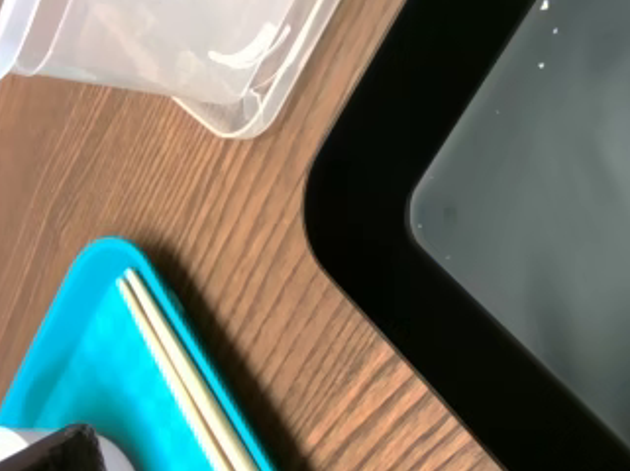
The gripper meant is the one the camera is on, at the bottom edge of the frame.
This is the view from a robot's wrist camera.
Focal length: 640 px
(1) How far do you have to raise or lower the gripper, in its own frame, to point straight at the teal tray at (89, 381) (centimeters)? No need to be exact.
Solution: down by 14
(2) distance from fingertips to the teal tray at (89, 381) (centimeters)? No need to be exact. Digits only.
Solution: 29
